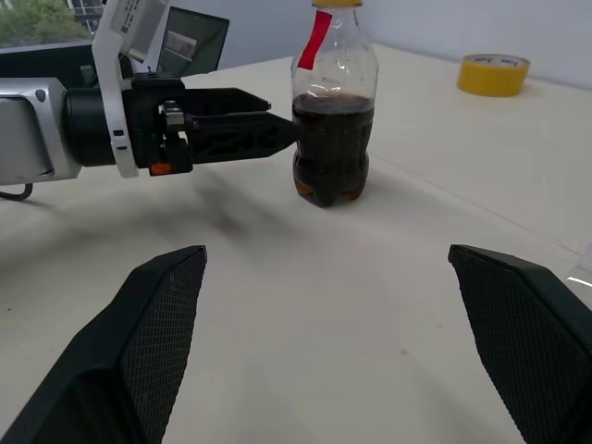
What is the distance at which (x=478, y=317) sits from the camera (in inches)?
3.47

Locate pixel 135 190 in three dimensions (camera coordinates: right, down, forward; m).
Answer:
(-0.140, -0.028, 0.327)

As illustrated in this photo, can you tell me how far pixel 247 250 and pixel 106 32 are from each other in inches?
6.04

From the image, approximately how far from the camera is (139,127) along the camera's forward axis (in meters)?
0.216

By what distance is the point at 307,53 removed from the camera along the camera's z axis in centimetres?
25.5

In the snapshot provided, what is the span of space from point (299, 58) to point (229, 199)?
12.4 cm

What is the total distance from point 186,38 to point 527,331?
3.313ft

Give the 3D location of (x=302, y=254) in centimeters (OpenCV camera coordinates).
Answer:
(0.8, 2.3, 25.3)

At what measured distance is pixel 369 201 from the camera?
30.5 cm

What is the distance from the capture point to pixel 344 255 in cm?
25.2

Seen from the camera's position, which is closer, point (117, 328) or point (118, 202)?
point (117, 328)

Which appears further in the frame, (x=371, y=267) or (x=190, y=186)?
(x=190, y=186)

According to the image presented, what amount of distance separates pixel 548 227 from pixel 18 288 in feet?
1.230

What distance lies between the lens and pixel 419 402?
16.2cm

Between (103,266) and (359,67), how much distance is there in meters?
0.224

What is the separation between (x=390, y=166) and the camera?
1.149ft

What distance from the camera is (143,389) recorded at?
6.2 cm

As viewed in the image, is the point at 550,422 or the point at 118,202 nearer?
the point at 550,422

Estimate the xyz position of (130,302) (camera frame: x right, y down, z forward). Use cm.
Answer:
(-2.9, 1.5, 6.7)

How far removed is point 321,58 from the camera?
25.1 centimetres

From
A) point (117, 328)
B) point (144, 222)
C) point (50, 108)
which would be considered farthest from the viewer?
point (144, 222)

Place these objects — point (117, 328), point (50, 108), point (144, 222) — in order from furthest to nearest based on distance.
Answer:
point (144, 222)
point (50, 108)
point (117, 328)

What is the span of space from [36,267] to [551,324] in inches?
11.43
